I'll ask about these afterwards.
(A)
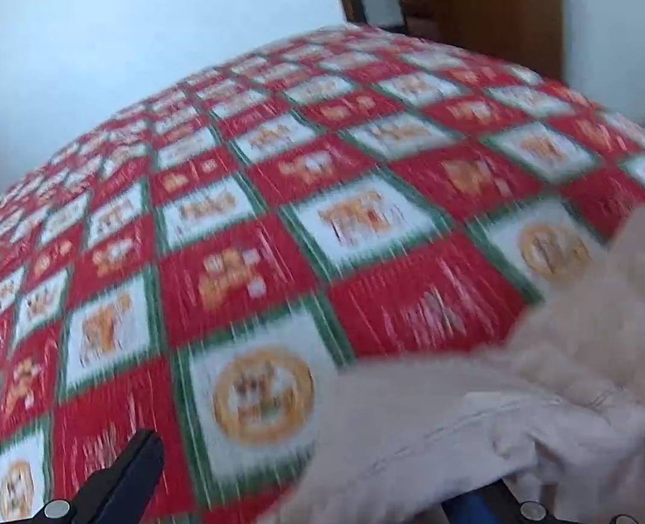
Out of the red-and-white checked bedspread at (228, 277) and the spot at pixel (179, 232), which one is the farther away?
The spot at pixel (179, 232).
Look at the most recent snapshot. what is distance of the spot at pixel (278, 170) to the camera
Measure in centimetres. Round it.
Roughly 32 centimeters.
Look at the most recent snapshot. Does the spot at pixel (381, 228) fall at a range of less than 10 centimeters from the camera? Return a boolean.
False
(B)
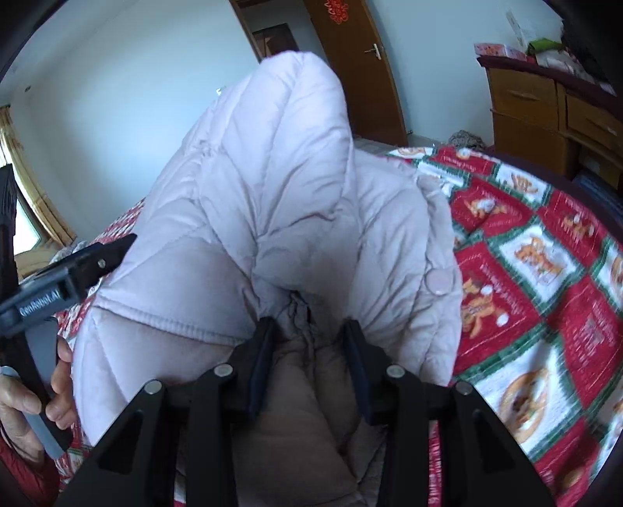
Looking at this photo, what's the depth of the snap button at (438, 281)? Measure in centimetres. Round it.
Roughly 11 centimeters.
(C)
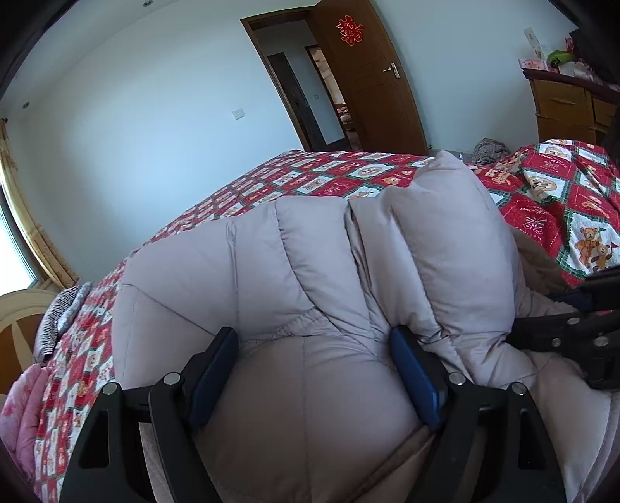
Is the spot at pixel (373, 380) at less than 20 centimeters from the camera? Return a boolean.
True
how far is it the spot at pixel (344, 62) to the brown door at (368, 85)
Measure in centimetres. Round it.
Roughly 42 centimeters.
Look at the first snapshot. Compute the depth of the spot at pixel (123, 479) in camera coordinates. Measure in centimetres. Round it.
Roughly 7 centimeters.
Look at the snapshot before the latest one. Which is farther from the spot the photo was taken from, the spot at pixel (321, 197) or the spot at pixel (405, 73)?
The spot at pixel (405, 73).
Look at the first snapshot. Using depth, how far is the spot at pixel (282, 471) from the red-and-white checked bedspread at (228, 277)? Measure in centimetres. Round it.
Roughly 13 centimeters.
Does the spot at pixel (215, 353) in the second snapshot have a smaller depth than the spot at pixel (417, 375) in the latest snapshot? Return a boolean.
False
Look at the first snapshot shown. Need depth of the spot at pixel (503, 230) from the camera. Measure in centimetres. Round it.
Roughly 21 centimeters.
